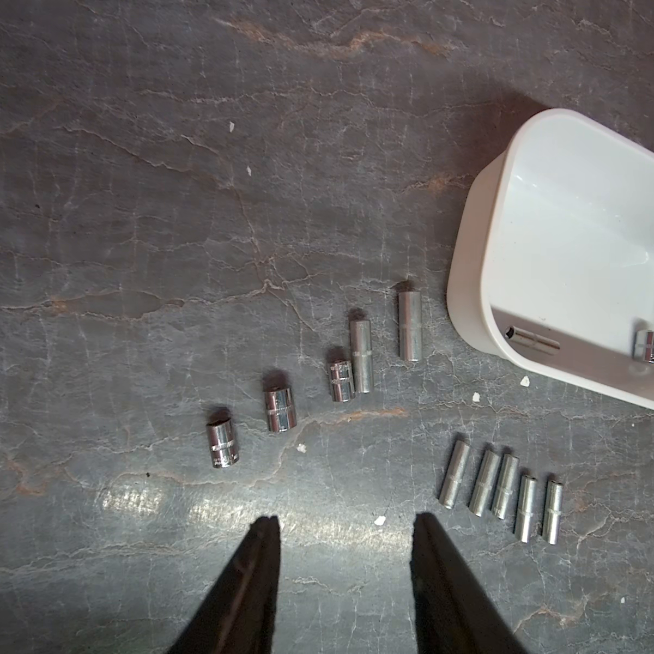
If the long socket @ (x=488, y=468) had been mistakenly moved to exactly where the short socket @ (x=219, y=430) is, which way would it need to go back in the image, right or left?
Right.
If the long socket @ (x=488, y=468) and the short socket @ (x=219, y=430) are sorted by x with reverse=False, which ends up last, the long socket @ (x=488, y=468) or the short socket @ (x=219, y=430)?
The long socket.
